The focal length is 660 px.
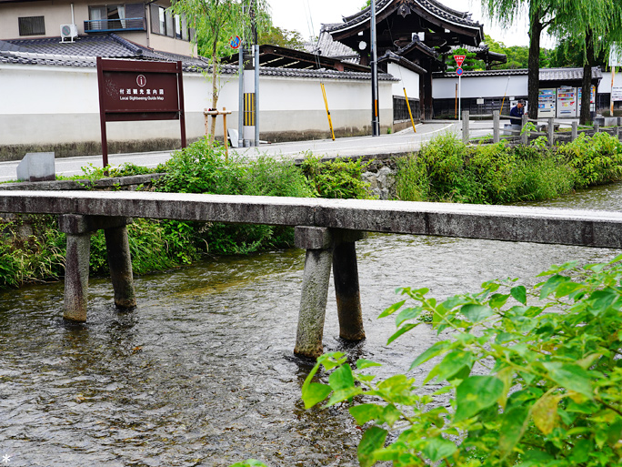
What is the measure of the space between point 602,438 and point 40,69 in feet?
51.3

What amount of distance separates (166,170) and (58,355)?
4.71 m

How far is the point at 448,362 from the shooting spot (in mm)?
1707

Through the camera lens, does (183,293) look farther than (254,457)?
Yes

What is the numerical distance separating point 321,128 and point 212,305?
16.6 metres

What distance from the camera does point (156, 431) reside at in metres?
4.38

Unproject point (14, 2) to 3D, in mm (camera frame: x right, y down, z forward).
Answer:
(-12438, -9677, 27231)

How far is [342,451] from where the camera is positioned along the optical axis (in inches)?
161

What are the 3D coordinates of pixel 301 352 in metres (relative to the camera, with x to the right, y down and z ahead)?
(-0.08, 1.02, 5.64)

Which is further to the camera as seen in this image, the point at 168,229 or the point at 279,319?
the point at 168,229

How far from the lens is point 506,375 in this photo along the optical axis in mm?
1634

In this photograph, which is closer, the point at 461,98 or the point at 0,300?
the point at 0,300

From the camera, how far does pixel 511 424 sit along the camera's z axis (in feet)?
5.65

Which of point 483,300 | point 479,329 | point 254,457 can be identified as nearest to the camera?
point 483,300

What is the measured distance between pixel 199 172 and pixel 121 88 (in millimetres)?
1665

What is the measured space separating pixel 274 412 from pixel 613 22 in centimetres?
2309

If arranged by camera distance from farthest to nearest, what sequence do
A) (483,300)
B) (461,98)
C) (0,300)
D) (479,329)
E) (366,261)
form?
(461,98), (366,261), (0,300), (479,329), (483,300)

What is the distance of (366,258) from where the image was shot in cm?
968

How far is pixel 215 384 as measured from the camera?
17.0ft

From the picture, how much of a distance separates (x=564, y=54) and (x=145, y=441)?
36046mm

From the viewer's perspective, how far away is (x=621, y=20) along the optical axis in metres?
23.3

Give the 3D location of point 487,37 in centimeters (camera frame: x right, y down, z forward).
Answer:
(1402, -1551, 5257)

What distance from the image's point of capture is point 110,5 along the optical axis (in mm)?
27447
